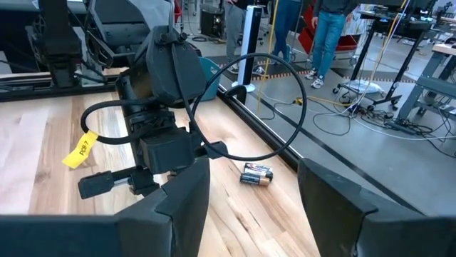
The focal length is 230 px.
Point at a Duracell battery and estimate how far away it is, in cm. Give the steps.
Pixel: (249, 178)
Edges: (240, 177), (270, 181)
Size in pixels = sqrt((270 - 240)**2 + (181 - 177)**2) = 30 px
True size ~ 5.0 cm
Depth = focal length * true size / size in pixels = 230 * 5.0 / 30 = 38.3 cm
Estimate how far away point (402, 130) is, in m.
2.409
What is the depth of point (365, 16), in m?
2.593
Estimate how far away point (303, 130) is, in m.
2.198
